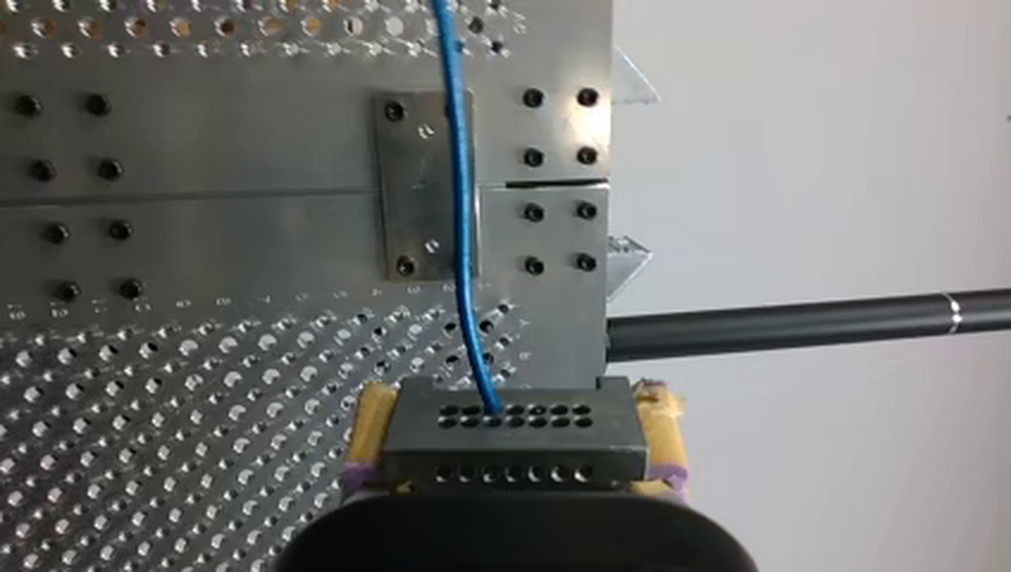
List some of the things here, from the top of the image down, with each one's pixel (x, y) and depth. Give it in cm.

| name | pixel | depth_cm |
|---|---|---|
| gray metal plate | [129, 101] | 34.6 |
| gray metal plate | [411, 129] | 36.7 |
| black metal pole | [711, 332] | 46.8 |
| gray metal plate | [180, 380] | 38.8 |

